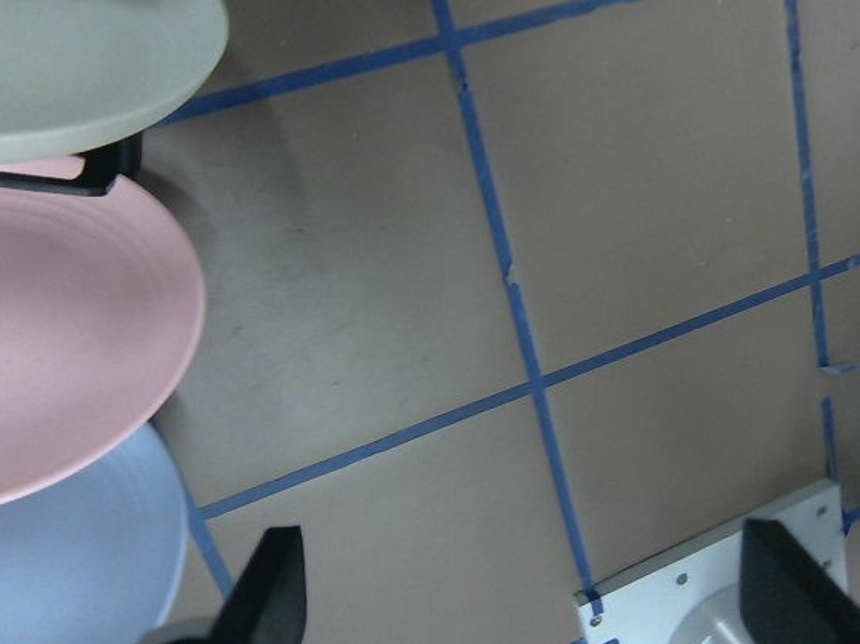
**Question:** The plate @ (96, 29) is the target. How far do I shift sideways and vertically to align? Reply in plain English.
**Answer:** For the TCP to aim directly at the plate @ (96, 29), the required in-plane correction is 163 mm left and 147 mm up.

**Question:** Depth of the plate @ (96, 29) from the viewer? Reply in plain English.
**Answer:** The distance from the camera to the plate @ (96, 29) is 292 mm.

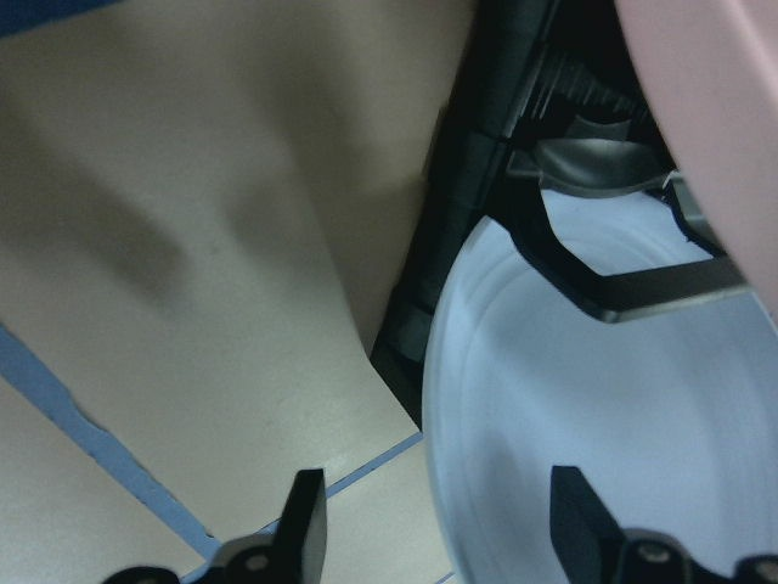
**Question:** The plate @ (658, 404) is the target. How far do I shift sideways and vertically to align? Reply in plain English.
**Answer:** For the TCP to aim directly at the plate @ (658, 404), the required in-plane correction is 94 mm right and 6 mm up.

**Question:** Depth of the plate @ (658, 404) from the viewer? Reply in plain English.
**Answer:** The distance from the camera to the plate @ (658, 404) is 227 mm.

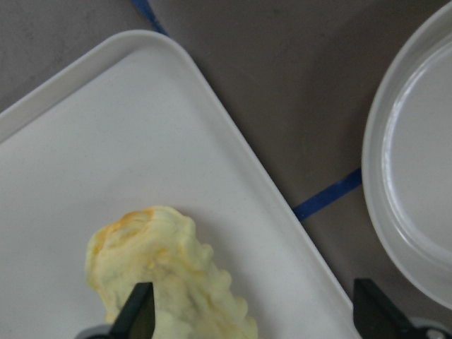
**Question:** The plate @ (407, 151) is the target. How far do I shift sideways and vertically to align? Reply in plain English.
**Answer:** For the TCP to aim directly at the plate @ (407, 151), the required in-plane correction is 99 mm right and 64 mm up.

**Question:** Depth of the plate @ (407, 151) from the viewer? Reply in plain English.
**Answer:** The distance from the camera to the plate @ (407, 151) is 203 mm.

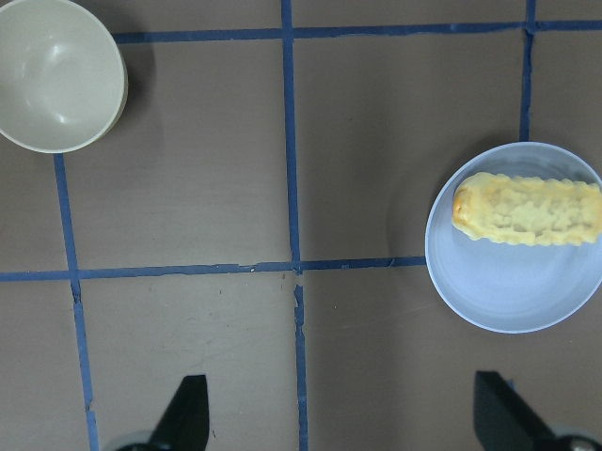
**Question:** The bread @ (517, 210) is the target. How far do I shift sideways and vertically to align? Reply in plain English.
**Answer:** For the TCP to aim directly at the bread @ (517, 210), the required in-plane correction is 192 mm right and 43 mm up.

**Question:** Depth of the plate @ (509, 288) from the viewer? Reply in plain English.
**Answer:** The distance from the camera to the plate @ (509, 288) is 478 mm.

